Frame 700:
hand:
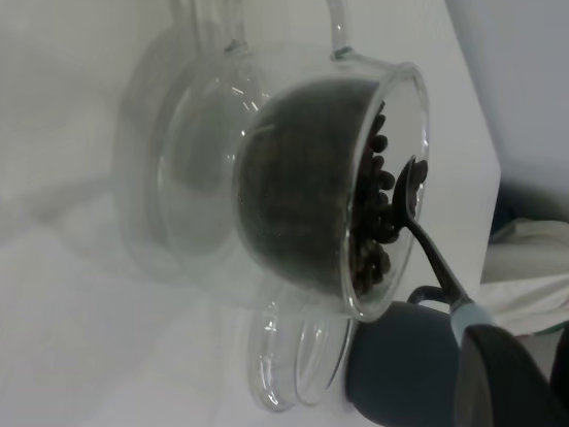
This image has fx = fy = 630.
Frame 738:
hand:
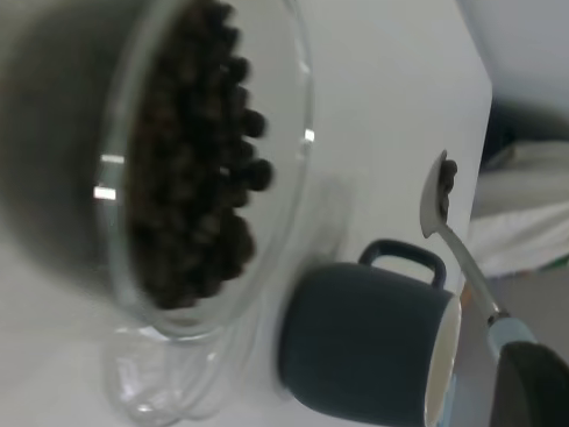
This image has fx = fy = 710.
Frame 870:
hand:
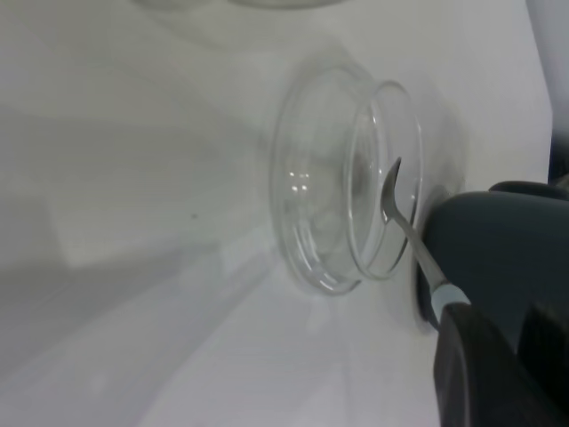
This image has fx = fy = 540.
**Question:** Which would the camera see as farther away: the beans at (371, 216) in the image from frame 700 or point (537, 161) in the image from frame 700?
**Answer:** point (537, 161) in the image from frame 700

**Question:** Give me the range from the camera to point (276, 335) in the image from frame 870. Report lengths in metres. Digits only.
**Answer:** 0.200

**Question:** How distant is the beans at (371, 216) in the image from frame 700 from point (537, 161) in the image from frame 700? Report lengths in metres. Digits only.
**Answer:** 0.836

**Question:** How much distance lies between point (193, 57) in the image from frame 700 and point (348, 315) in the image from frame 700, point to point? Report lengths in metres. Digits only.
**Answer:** 0.113

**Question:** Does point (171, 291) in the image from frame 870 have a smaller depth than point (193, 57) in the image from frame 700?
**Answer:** yes

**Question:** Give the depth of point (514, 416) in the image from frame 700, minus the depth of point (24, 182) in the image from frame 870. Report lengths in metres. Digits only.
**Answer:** -0.022

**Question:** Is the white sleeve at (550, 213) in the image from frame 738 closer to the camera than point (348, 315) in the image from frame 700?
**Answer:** no

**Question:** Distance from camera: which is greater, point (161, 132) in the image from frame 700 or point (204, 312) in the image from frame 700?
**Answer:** point (204, 312) in the image from frame 700

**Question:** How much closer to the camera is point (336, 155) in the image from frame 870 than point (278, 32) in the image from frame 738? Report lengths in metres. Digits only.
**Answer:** 0.130

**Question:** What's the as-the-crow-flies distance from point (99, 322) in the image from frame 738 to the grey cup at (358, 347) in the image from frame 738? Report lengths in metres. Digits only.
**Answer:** 0.166

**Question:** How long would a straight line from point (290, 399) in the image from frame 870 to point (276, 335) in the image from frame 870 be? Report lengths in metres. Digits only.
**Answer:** 0.032

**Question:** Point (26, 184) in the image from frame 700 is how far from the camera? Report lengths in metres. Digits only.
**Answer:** 0.184

